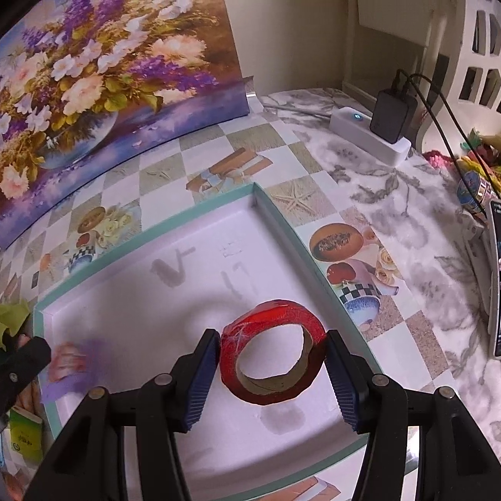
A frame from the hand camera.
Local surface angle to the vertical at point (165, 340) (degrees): 90°
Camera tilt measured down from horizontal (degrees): 59°
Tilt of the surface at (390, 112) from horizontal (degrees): 88°
